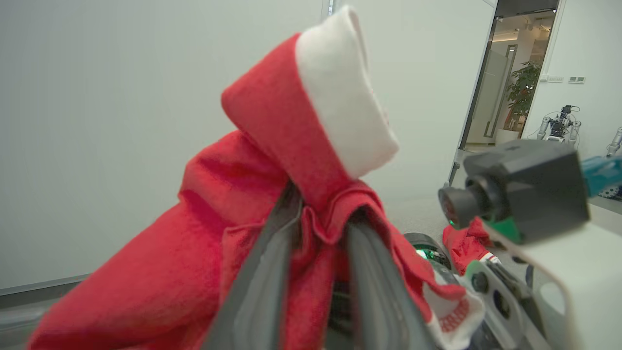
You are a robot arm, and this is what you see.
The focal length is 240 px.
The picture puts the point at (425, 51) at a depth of 1054 mm.
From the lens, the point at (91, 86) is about 543 mm away.
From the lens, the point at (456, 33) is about 1110 mm away.
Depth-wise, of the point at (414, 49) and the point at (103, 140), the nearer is the point at (103, 140).
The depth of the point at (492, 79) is 4134 mm.
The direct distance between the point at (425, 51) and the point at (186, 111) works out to 1011 mm.
